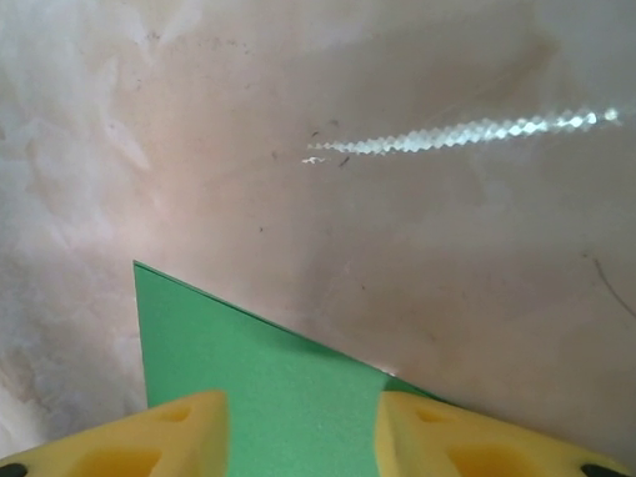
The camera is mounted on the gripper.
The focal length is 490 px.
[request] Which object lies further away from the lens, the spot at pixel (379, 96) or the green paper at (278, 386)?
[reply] It would be the green paper at (278, 386).
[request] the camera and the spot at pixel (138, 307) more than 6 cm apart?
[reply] yes
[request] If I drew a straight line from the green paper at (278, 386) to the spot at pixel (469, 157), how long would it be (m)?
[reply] Straight line: 0.063 m.
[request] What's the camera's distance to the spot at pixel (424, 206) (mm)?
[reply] Looks like 74 mm.
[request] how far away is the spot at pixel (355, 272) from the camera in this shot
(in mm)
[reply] That's 85 mm.
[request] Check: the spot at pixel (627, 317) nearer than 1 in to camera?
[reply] no
